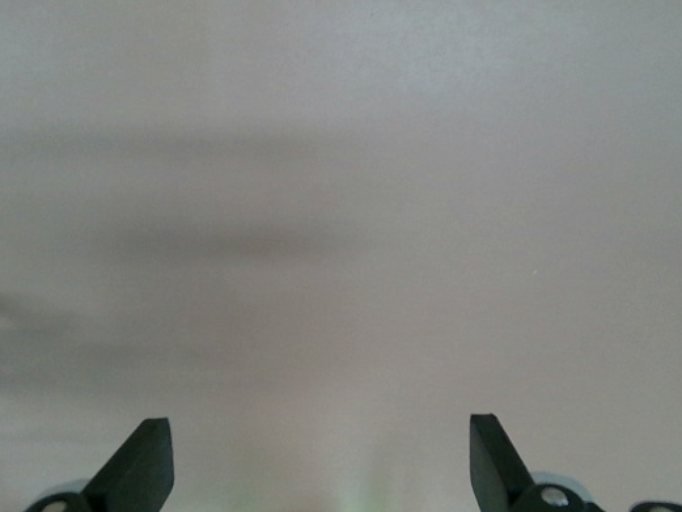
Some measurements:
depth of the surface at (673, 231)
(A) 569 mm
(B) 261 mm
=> A
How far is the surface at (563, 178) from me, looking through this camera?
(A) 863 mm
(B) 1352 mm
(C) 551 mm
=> C
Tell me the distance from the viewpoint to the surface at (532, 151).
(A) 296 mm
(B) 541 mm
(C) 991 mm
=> B
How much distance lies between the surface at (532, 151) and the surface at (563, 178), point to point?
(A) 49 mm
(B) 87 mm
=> A
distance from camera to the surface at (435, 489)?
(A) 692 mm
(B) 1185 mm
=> A
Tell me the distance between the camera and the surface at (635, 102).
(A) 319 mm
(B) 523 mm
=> B
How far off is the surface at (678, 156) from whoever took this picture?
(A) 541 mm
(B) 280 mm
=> A
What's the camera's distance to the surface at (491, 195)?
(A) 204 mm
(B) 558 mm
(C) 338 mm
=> B
